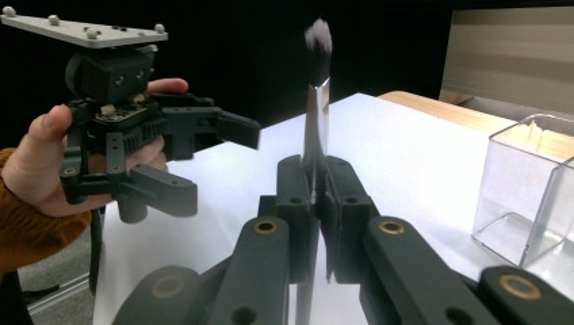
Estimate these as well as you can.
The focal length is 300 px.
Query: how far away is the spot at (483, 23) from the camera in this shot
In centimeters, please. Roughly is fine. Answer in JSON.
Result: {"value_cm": 132}
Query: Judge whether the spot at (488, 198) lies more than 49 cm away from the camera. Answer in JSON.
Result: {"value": false}
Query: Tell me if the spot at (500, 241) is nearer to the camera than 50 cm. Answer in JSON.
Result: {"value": true}
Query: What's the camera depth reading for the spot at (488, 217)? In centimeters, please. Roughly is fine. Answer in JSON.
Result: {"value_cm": 24}
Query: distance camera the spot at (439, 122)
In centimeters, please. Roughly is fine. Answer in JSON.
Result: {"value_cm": 45}
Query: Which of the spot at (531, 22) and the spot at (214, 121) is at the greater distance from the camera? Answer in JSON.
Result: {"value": "spot at (531, 22)"}
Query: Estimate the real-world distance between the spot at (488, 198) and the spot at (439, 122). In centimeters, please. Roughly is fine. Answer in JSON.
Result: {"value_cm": 25}
